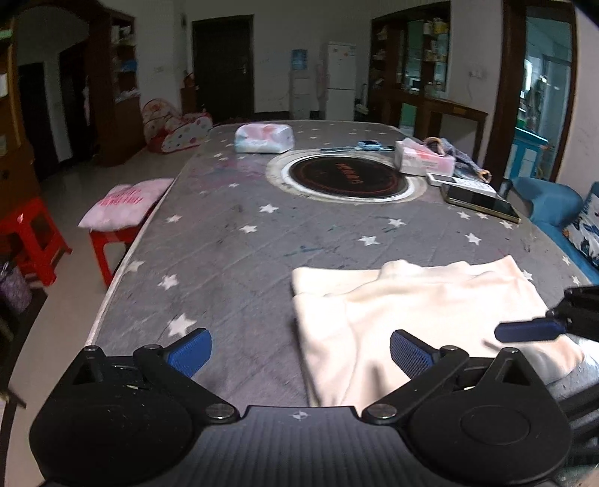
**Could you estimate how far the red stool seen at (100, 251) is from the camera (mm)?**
809 millimetres

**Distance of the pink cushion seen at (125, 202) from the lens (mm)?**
766 millimetres

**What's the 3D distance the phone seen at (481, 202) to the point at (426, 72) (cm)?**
353.5 centimetres

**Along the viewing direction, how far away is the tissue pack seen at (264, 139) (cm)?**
58.9 centimetres

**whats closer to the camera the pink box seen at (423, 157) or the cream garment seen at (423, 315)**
the cream garment

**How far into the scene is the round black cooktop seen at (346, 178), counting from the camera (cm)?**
50.5 centimetres

